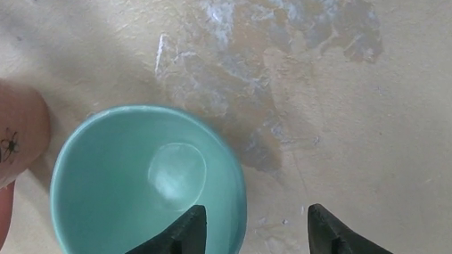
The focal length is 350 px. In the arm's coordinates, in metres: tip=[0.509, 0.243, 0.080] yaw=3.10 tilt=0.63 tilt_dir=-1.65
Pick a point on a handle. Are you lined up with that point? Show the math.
Handle: pixel (0, 203)
Spot straight below the gripper: (254, 171)
Offset right in the picture ≈ -0.134 m
Offset up in the picture ≈ -0.009 m
Picture right, in the arm's axes = (cos(yaw), sin(yaw)) = (cos(3.10), sin(3.10)) = (-0.999, 0.042)
Picture up, in the arm's axes = (-sin(yaw), cos(yaw)) = (-0.042, -0.999)
Move = offset right · picture right + offset up · picture up = -0.134 · (-0.999, 0.042) + (-0.009) · (-0.042, -0.999) = (0.134, 0.003) m
New position = tip + move = (0.509, 0.243) + (0.134, 0.003) = (0.643, 0.246) m
Length of the move = √(0.134² + 0.003²) = 0.134 m
Lined up (within 0.02 m)? 0.134 ≥ 0.02, so no
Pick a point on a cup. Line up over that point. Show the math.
Cup: pixel (137, 164)
Spot straight below the gripper: (254, 171)
Offset right in the picture ≈ -0.064 m
Offset up in the picture ≈ 0.009 m
Picture right, in the arm's axes = (cos(yaw), sin(yaw)) = (cos(3.10), sin(3.10)) = (-0.999, 0.042)
Picture up, in the arm's axes = (-sin(yaw), cos(yaw)) = (-0.042, -0.999)
Move = offset right · picture right + offset up · picture up = -0.064 · (-0.999, 0.042) + 0.009 · (-0.042, -0.999) = (0.064, -0.012) m
New position = tip + move = (0.509, 0.243) + (0.064, -0.012) = (0.573, 0.231) m
Length of the move = √(0.064² + (-0.012)²) = 0.065 m
Lined up already (within 0.02 m)? 0.065 ≥ 0.02, so no
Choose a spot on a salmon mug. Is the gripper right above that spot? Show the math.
Salmon mug: pixel (8, 115)
Spot straight below the gripper: (254, 171)
Offset right in the picture ≈ -0.109 m
Offset up in the picture ≈ 0.040 m
Picture right, in the arm's axes = (cos(yaw), sin(yaw)) = (cos(3.10), sin(3.10)) = (-0.999, 0.042)
Picture up, in the arm's axes = (-sin(yaw), cos(yaw)) = (-0.042, -0.999)
Move = offset right · picture right + offset up · picture up = -0.109 · (-0.999, 0.042) + 0.040 · (-0.042, -0.999) = (0.107, -0.045) m
New position = tip + move = (0.509, 0.243) + (0.107, -0.045) = (0.616, 0.198) m
Length of the move = √(0.107² + (-0.045)²) = 0.116 m
Lined up (within 0.02 m)? 0.116 ≥ 0.02, so no
